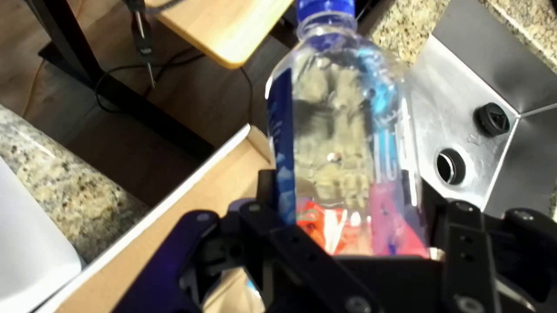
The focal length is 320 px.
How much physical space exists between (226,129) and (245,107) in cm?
13.6

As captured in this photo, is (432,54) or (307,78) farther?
(432,54)

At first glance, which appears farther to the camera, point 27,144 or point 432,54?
point 432,54

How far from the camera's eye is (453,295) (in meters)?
0.072

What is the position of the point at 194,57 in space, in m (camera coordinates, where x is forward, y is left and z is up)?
(1.372, 0.368, 0.431)

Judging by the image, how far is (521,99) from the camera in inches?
34.73

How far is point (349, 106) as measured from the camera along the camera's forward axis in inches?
5.52

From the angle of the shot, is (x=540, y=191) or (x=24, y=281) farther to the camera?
(x=540, y=191)

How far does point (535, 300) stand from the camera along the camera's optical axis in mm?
108

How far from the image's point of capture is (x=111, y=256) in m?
0.331

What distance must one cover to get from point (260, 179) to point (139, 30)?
342mm

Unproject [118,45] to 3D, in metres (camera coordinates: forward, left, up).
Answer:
(1.273, 0.645, 0.445)

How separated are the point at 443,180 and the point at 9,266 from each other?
2.649 feet

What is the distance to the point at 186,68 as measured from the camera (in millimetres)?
1347

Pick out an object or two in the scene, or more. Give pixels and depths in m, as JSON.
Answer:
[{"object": "low open carton", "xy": [143, 237], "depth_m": 0.368}, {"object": "steel sink", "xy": [422, 91], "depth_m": 0.803}]

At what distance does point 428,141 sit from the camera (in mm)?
781

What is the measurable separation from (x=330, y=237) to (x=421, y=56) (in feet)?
2.732

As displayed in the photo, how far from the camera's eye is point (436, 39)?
0.860 m
